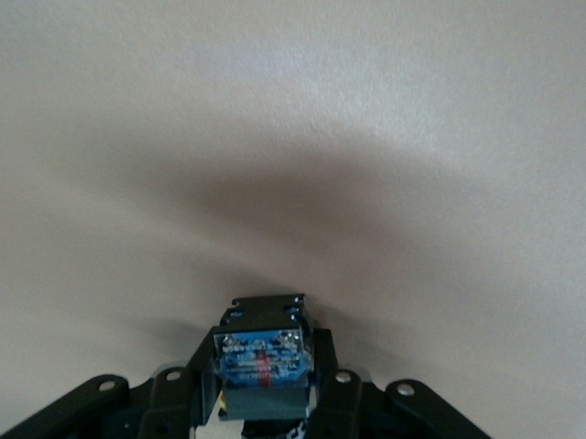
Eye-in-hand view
Q: Is there a blue label in view? Write 1 for yes and 0 for no.
A: 1
Q: Tell me the distance between the camera and point (x=287, y=408). Measure in metres.
A: 0.133 metres.
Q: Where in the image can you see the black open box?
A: No black open box in this image.
